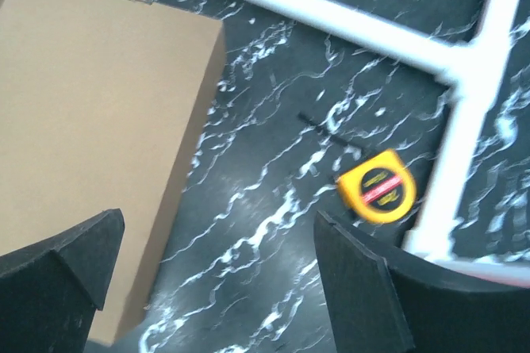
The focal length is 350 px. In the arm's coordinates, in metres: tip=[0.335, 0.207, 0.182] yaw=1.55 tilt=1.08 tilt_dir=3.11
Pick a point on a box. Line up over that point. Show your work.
Box: pixel (63, 133)
Where the gripper would land: (219, 233)
Offset right in the picture ~ -0.120 m
Offset up in the picture ~ 0.074 m
Picture right, in the arm's axes = (cos(yaw), sin(yaw)) = (cos(1.55), sin(1.55)) = (0.021, 1.000)
Picture up, in the arm's axes = (-sin(yaw), cos(yaw)) = (-1.000, 0.021)
Move = offset right * picture right + offset up * picture up = -0.120 * (0.021, 1.000) + 0.074 * (-1.000, 0.021) = (-0.077, -0.118) m
Goal = tip + move = (0.335, 0.207) + (-0.077, -0.118) = (0.258, 0.089) m
Distance to move = sqrt((-0.077)**2 + (-0.118)**2) = 0.141 m
Already lined up (within 0.02 m)? 0.141 >= 0.02, so no
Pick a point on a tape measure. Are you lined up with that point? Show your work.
Tape measure: pixel (377, 185)
Where the gripper would land: (219, 233)
Offset right in the picture ~ 0.137 m
Offset up in the picture ~ 0.040 m
Picture right, in the arm's axes = (cos(yaw), sin(yaw)) = (cos(1.55), sin(1.55)) = (0.021, 1.000)
Picture up, in the arm's axes = (-sin(yaw), cos(yaw)) = (-1.000, 0.021)
Move = offset right * picture right + offset up * picture up = 0.137 * (0.021, 1.000) + 0.040 * (-1.000, 0.021) = (-0.037, 0.138) m
Goal = tip + move = (0.335, 0.207) + (-0.037, 0.138) = (0.298, 0.345) m
Distance to move = sqrt((-0.037)**2 + 0.138**2) = 0.143 m
Lined up (within 0.02 m)? 0.143 >= 0.02, so no
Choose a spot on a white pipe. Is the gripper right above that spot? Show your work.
White pipe: pixel (467, 66)
Where the gripper would land: (219, 233)
Offset right in the picture ~ 0.226 m
Offset up in the picture ~ 0.148 m
Picture right, in the arm's axes = (cos(yaw), sin(yaw)) = (cos(1.55), sin(1.55)) = (0.021, 1.000)
Picture up, in the arm's axes = (-sin(yaw), cos(yaw)) = (-1.000, 0.021)
Move = offset right * picture right + offset up * picture up = 0.226 * (0.021, 1.000) + 0.148 * (-1.000, 0.021) = (-0.143, 0.229) m
Goal = tip + move = (0.335, 0.207) + (-0.143, 0.229) = (0.192, 0.436) m
Distance to move = sqrt((-0.143)**2 + 0.229**2) = 0.270 m
Lined up (within 0.02 m)? 0.270 >= 0.02, so no
